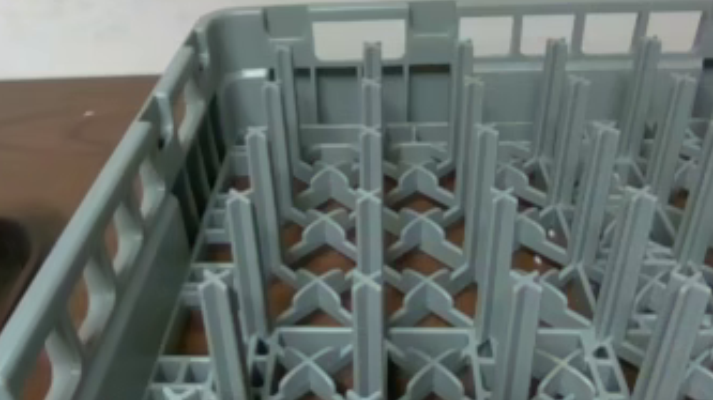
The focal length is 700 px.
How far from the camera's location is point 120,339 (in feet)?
0.90

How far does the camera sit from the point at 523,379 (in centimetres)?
25.3

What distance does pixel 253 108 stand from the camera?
47.6 cm

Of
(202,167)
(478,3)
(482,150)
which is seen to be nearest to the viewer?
(482,150)

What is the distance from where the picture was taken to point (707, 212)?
0.34 metres

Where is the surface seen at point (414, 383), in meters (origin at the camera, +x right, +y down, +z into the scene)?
(0.024, 0.076, 0.288)

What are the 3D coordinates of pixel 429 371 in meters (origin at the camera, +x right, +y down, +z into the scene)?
(0.030, 0.072, 0.292)

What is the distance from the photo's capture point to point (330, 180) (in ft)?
1.40

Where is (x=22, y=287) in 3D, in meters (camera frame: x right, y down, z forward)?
(-0.174, 0.046, 0.352)

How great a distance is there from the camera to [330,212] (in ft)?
1.28

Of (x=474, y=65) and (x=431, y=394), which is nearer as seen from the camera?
(x=431, y=394)

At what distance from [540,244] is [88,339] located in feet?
0.77

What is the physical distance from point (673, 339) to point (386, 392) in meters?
0.11

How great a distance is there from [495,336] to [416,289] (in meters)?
0.04

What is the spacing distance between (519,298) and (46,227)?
0.31 meters

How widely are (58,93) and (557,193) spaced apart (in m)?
0.43

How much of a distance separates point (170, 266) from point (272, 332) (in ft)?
0.20

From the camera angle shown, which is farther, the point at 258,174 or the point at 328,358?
the point at 258,174

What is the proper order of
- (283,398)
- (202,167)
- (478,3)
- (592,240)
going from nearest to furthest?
(283,398) < (592,240) < (202,167) < (478,3)

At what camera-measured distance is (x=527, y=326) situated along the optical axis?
238mm

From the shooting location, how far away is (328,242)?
385 millimetres

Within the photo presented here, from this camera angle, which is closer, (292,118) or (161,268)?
(161,268)

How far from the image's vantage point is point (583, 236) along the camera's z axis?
0.35 meters
